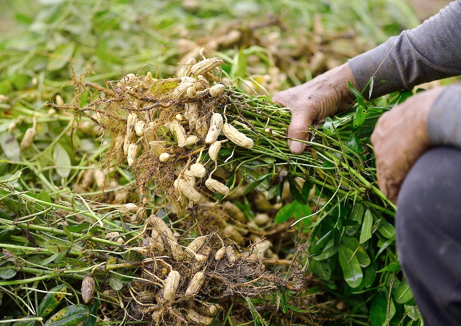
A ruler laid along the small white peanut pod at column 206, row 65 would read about 1.4 inches.
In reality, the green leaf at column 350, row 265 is 0.8 inches wide.
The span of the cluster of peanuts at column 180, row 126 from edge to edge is 6.5 inches.
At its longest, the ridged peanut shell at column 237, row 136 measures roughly 1.5 inches.
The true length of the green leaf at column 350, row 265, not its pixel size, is 2.2 inches.
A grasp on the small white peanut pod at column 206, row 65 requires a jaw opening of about 0.5 inches.
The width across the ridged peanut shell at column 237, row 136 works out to 0.5 inches.
